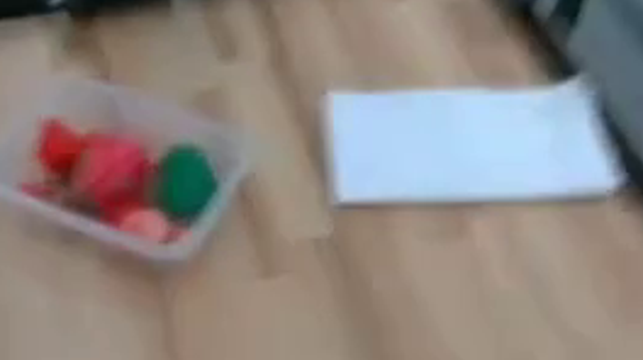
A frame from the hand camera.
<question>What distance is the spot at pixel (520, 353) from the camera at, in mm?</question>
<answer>About 538mm.</answer>
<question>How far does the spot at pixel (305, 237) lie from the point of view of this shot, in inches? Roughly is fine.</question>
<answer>About 23in.</answer>
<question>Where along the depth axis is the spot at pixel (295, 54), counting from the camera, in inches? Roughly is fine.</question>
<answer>About 29in.</answer>
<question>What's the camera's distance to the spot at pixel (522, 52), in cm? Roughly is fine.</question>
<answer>About 75cm.</answer>
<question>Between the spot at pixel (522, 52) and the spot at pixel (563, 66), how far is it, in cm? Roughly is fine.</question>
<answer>About 4cm.</answer>
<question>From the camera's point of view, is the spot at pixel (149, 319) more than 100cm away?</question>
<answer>No.</answer>
